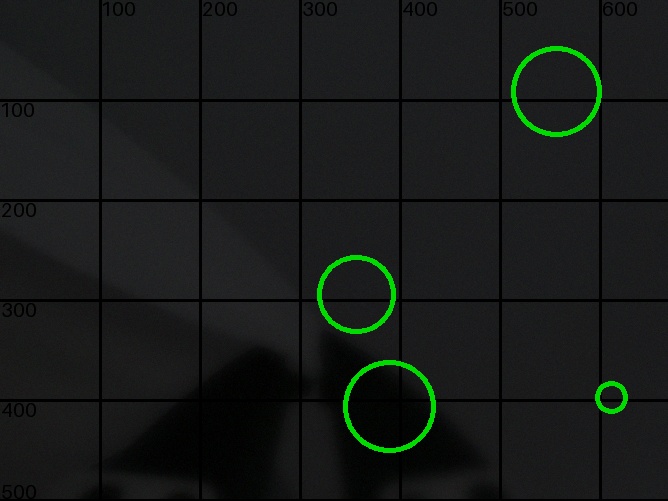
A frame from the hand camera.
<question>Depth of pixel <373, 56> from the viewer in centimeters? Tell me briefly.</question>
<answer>The depth is 29 centimetres.</answer>
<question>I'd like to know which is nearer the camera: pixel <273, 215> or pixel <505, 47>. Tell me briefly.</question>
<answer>Pixel <505, 47>, I think.</answer>
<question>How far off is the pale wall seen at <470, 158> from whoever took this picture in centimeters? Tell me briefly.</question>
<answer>Roughly 32 centimetres.</answer>
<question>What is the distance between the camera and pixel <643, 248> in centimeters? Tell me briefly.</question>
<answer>It's roughly 35 centimetres from the lens.</answer>
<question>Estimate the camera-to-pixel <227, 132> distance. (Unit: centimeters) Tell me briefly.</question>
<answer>I'd estimate 32 centimetres.</answer>
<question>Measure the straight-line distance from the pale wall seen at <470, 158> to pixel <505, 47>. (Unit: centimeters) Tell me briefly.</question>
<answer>They're about 7 centimetres apart.</answer>
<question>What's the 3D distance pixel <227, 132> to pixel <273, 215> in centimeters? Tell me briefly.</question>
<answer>Roughly 7 centimetres in a straight line.</answer>
